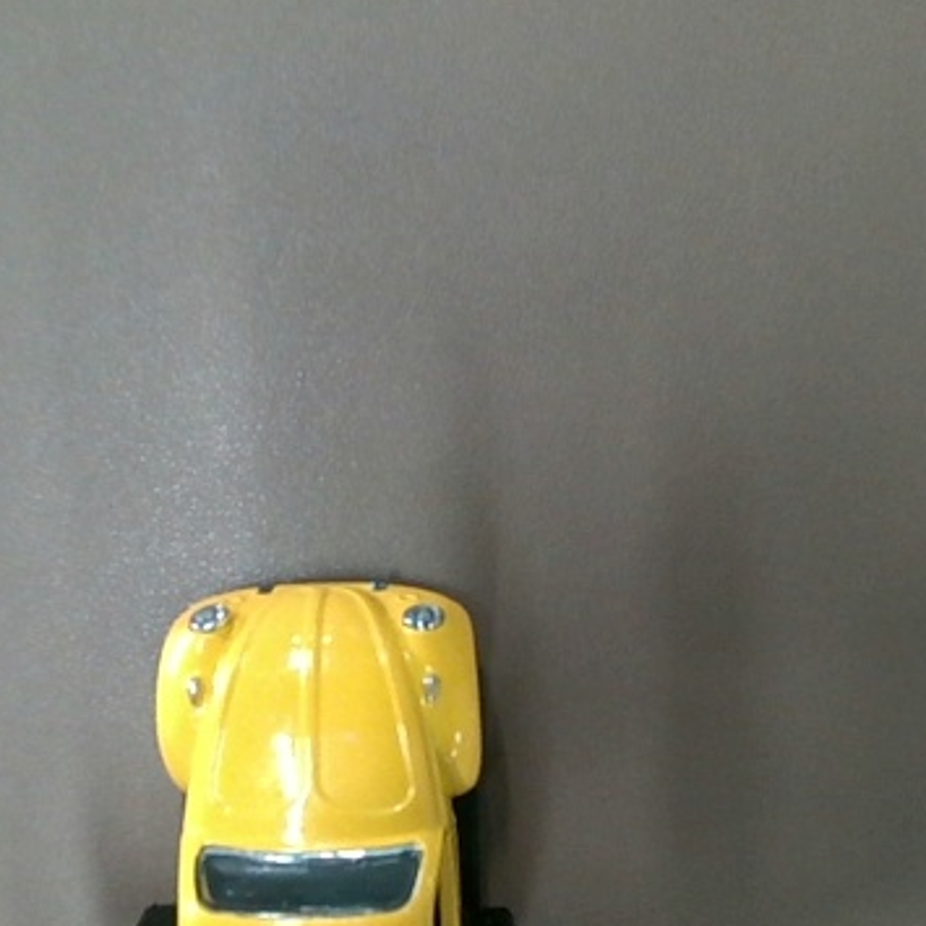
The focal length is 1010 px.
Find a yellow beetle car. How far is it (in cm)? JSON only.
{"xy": [314, 700], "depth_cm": 13.3}
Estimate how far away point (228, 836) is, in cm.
13.0
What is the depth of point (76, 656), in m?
0.165
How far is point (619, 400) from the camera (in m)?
0.156
